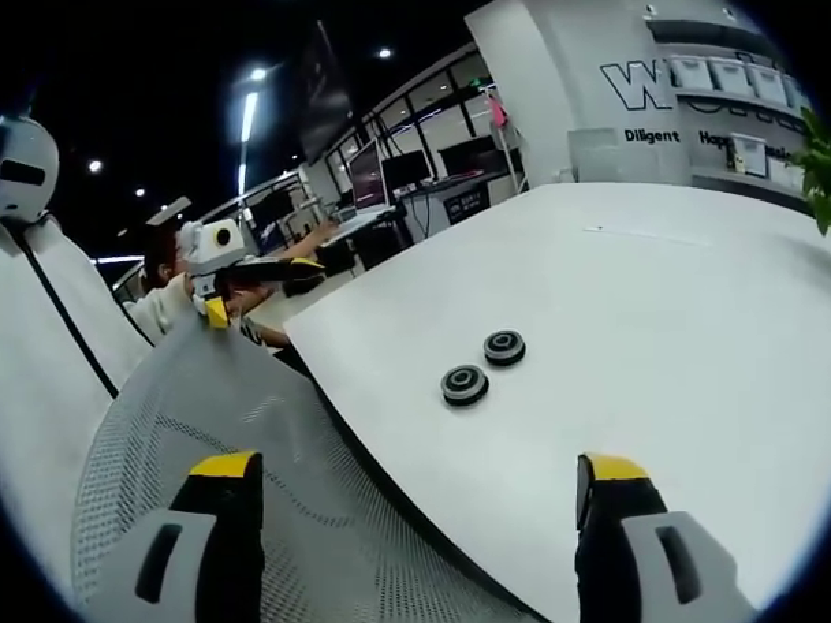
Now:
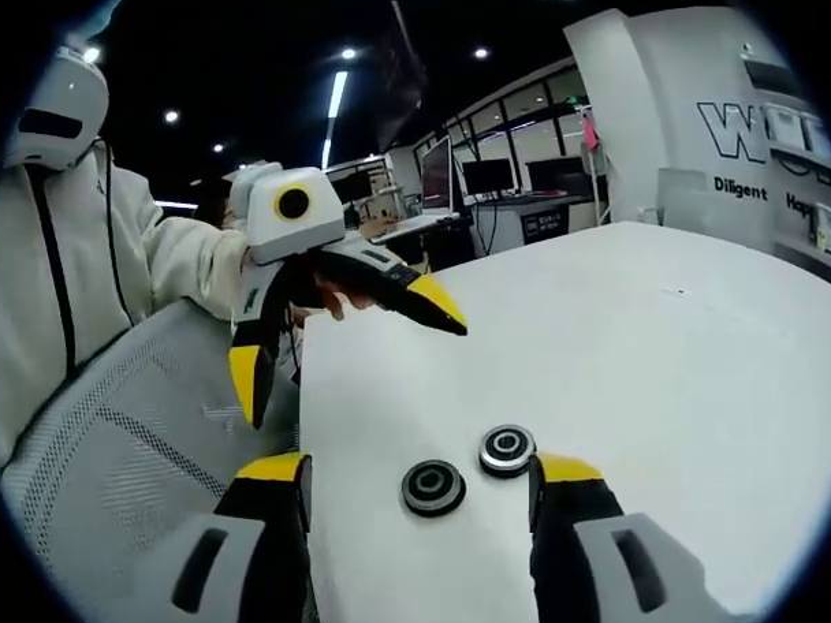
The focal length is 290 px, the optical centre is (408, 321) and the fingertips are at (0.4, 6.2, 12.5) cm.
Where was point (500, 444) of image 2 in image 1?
[498, 342]
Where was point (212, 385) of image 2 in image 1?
[235, 386]
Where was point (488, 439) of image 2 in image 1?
[489, 341]
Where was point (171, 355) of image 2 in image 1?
[197, 363]
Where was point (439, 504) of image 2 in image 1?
[472, 392]
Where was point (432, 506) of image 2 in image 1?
[467, 394]
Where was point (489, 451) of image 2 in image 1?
[491, 347]
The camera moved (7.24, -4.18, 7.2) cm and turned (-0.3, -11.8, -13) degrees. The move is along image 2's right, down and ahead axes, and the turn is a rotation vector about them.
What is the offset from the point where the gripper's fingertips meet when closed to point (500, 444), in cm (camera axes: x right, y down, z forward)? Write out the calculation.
Match in image 1: (498, 342)
Lens distortion: too large to triangulate
Estimated depth ≈ 18.9 cm
Right of the camera ≈ 6.7 cm
Down from the camera ≈ 8.9 cm
From the fingertips = (right, down, depth) - fingertips = (6.7, 8.9, 18.9) - (0.4, 6.2, 12.5) = (6.3, 2.7, 6.4) cm
Between the fingers? no
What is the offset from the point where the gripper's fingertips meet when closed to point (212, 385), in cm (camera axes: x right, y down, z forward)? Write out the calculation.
Match in image 1: (235, 386)
Lens distortion: too large to triangulate
Estimated depth ≈ 24.5 cm
Right of the camera ≈ -20.3 cm
Down from the camera ≈ 6.7 cm
From the fingertips = (right, down, depth) - fingertips = (-20.3, 6.7, 24.5) - (0.4, 6.2, 12.5) = (-20.7, 0.5, 12.0) cm
Between the fingers? no
